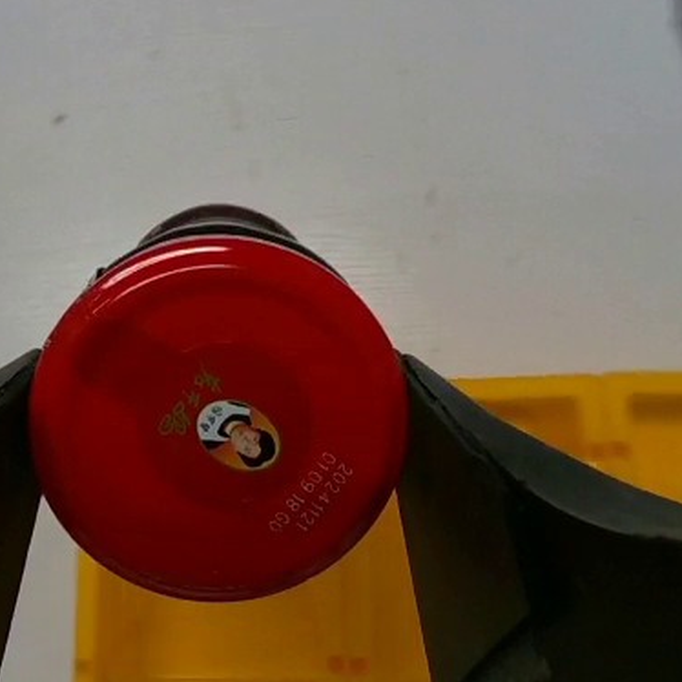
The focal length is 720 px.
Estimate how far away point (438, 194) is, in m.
0.429
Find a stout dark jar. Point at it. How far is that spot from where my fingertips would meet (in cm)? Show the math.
Where the fingertips would meet: pixel (223, 369), depth ≈ 14.9 cm
Stout dark jar: pixel (219, 453), depth ≈ 12.2 cm
Ahead = object depth - fingertip depth = 12.2 - 14.9 = -2.7 cm
Right of the fingertips ≈ 0.0 cm
Down from the fingertips ≈ 1.1 cm
Straight-line distance = √(ahead² + right² + down²) = √((-2.7)² + 0.0² + 1.1²) = 2.9 cm
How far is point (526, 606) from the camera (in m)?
0.076
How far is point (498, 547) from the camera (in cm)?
8.5
